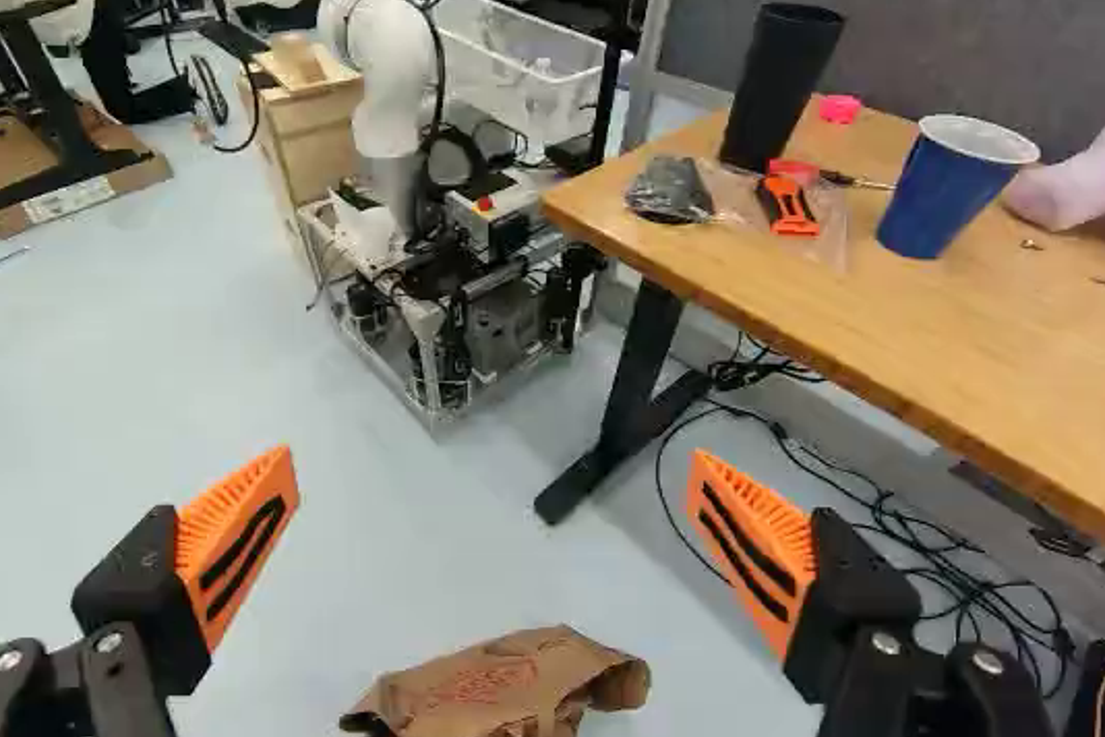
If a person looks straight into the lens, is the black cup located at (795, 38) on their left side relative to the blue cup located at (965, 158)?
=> no
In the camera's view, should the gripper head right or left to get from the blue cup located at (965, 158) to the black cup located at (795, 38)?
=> left
